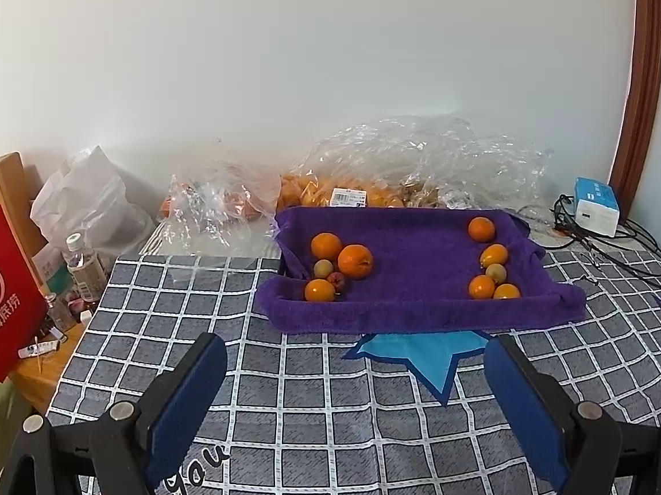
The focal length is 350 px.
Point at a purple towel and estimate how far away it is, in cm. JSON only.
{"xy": [426, 258], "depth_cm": 47.2}
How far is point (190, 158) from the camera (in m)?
0.623
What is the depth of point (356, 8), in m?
0.502
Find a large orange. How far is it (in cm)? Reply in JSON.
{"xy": [356, 260], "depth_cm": 41.2}
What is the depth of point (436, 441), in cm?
25.6
